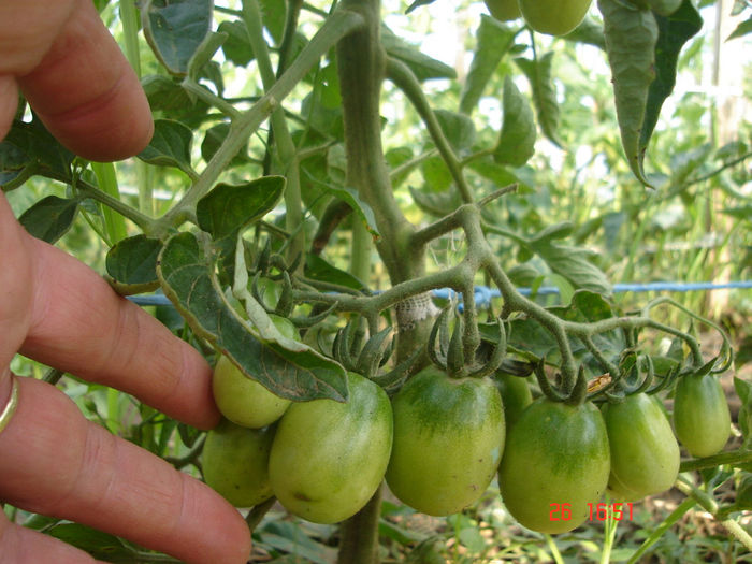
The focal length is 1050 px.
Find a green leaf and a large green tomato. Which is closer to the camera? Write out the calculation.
Green leaf: at (236, 333), depth ≈ 31.2 cm
Large green tomato: at (332, 452), depth ≈ 34.4 cm
Compare the depths: 31.2 < 34.4
Closer to the camera: green leaf
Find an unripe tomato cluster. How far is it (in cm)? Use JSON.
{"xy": [461, 446], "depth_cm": 35.0}
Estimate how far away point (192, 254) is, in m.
0.328
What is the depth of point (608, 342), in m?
0.422
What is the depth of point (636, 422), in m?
0.376
